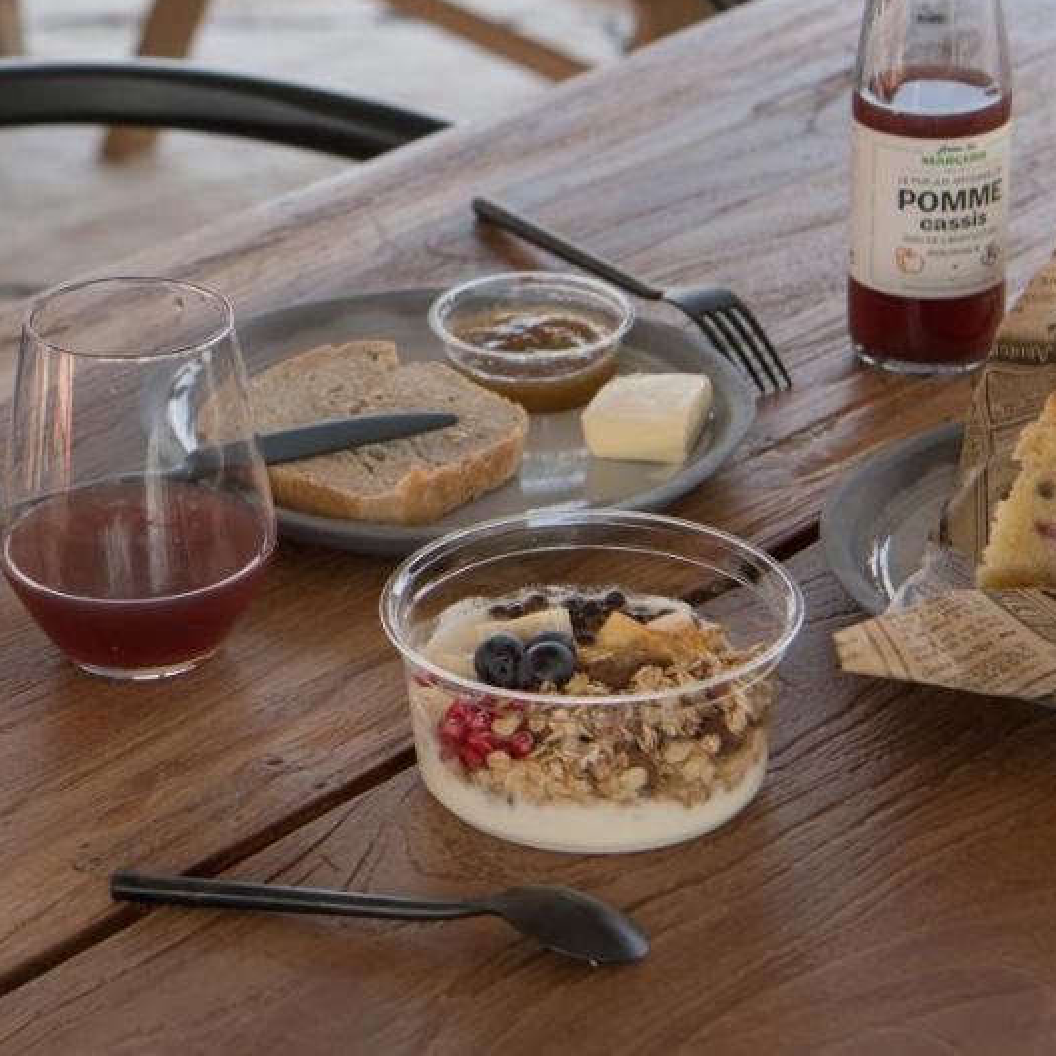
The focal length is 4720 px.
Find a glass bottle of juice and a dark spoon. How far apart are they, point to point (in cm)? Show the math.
Glass bottle of juice: at (933, 102), depth ≈ 153.9 cm
Dark spoon: at (520, 909), depth ≈ 128.4 cm
Difference across the image ≈ 26.9 cm
Depth difference = 153.9 - 128.4 = 25.5 cm
Straight-line distance = √(difference across the image² + depth difference²) = √(26.9² + 25.5²) = 37.1 cm
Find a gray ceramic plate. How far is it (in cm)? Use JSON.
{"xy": [909, 518], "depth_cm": 147.3}
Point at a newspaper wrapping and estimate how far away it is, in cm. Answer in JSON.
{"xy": [1009, 392], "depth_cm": 146.1}
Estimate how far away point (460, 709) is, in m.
1.325
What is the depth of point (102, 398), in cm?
137.8
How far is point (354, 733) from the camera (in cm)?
137.9
